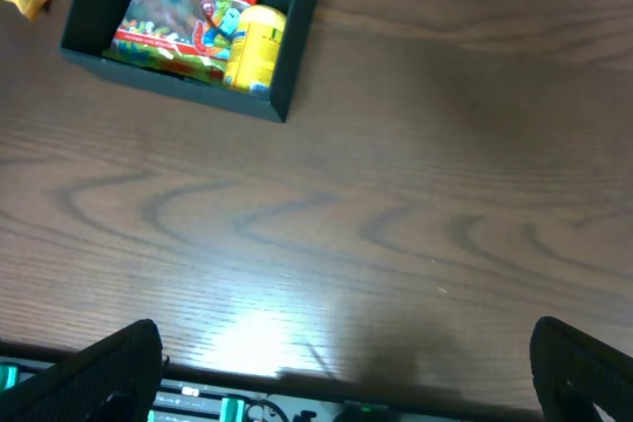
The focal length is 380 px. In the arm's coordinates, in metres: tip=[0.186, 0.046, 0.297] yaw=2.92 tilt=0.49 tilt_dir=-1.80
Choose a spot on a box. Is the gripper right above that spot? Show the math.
Box: pixel (94, 18)
Spot straight below the gripper: (340, 259)
Offset right in the picture ~ -0.246 m
Offset up in the picture ~ 0.243 m
Picture right, in the arm's axes = (cos(yaw), sin(yaw)) = (cos(2.92), sin(2.92)) = (-0.976, 0.220)
Picture up, in the arm's axes = (-sin(yaw), cos(yaw)) = (-0.220, -0.976)
Move = offset right * picture right + offset up * picture up = -0.246 * (-0.976, 0.220) + 0.243 * (-0.220, -0.976) = (0.187, -0.291) m
Target = tip + move = (0.186, 0.046) + (0.187, -0.291) = (0.373, -0.245) m
Distance to move = sqrt(0.187**2 + (-0.291)**2) = 0.346 m
Lined up (within 0.02 m)? 0.346 >= 0.02, so no
